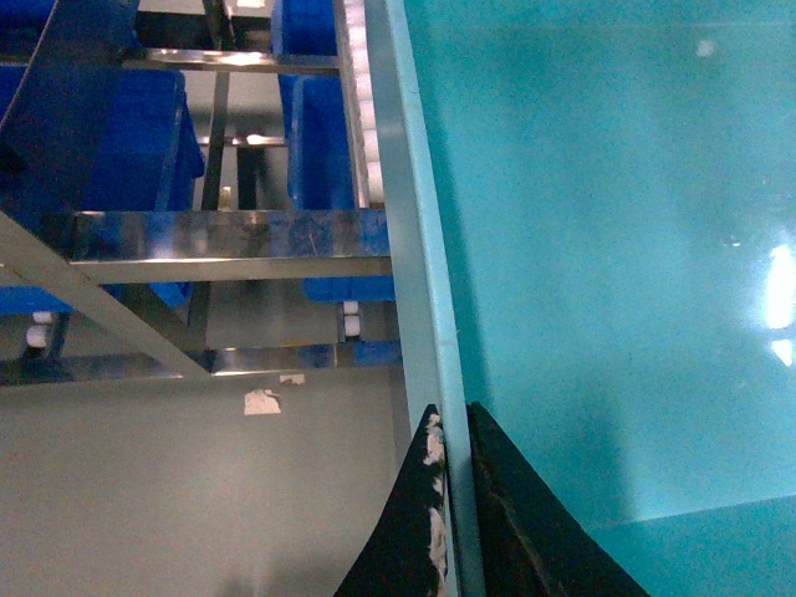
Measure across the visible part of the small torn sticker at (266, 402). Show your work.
True span ≈ 5.9 cm
Edge pixels: (245, 402), (279, 402)
Apparent span = 279 − 245 = 34 px
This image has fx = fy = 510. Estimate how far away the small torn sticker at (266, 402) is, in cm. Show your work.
Distance = focal length × true span / apparent span = 510 × 5.9 / 34 = 88.5 cm
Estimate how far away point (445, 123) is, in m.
0.214
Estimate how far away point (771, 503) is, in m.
0.193
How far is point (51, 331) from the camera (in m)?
0.703
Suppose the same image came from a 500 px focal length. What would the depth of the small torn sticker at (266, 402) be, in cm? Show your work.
Distance = focal length × true span / apparent span = 500 × 5.9 / 34 = 86.8 cm
